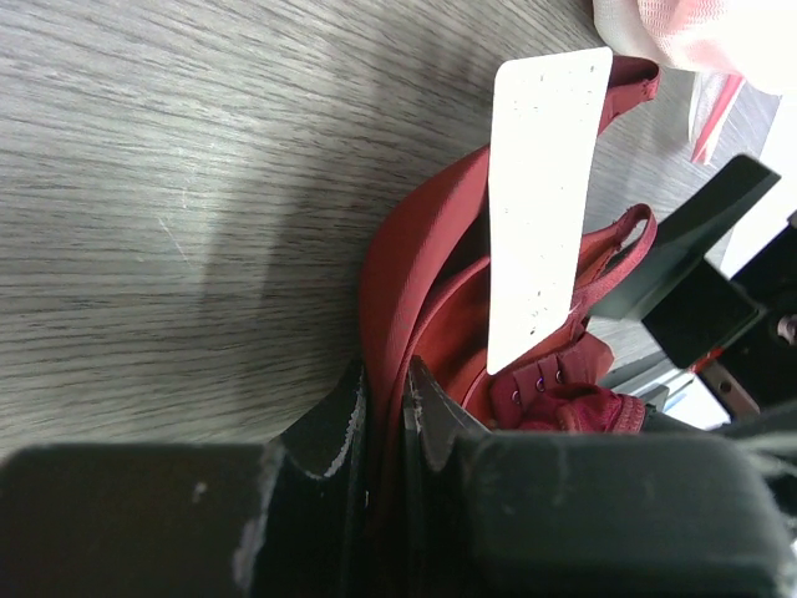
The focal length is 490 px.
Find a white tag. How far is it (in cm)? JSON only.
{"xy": [549, 96], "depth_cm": 11.7}
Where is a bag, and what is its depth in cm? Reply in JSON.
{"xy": [425, 280], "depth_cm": 11.1}
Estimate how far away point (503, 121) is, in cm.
11.3
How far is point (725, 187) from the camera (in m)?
0.24
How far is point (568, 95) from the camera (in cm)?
12.1
